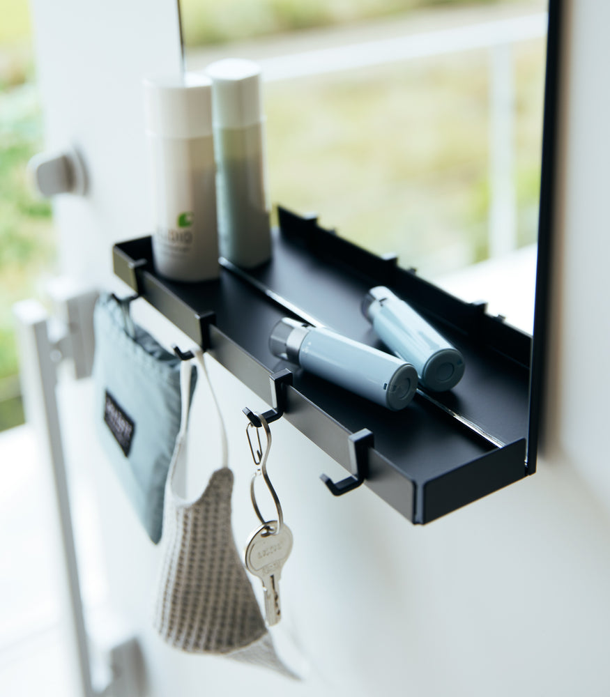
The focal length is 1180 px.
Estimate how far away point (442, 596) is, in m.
0.714
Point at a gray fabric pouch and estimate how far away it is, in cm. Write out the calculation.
Pixel: (135, 406)
Endpoints: (118, 300), (156, 542)
Span in pixels = √((156 - 118)² + (542 - 300)²) = 245 px
Real span ≈ 17.8 cm
Distance = focal length · real span / span in pixels = 1180 · 17.8 / 245 = 85.7 cm
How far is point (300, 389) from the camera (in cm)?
65.3
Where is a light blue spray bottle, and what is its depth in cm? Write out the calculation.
Pixel: (346, 363)
Endpoints: (272, 331), (414, 392)
Span in pixels = √((414 - 272)² + (392 - 331)²) = 155 px
Real span ≈ 8.4 cm
Distance = focal length · real span / span in pixels = 1180 · 8.4 / 155 = 63.9 cm
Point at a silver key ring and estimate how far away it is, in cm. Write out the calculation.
Pixel: (263, 472)
Endpoints: (256, 414), (272, 534)
Span in pixels = √((272 - 256)² + (534 - 414)²) = 121 px
Real span ≈ 7.0 cm
Distance = focal length · real span / span in pixels = 1180 · 7.0 / 121 = 68.3 cm
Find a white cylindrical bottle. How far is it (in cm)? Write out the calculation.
Pixel: (183, 177)
Endpoints: (176, 77), (188, 280)
Span in pixels = √((188 - 176)² + (280 - 77)²) = 203 px
Real span ≈ 12.6 cm
Distance = focal length · real span / span in pixels = 1180 · 12.6 / 203 = 73.2 cm
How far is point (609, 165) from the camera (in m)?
0.538
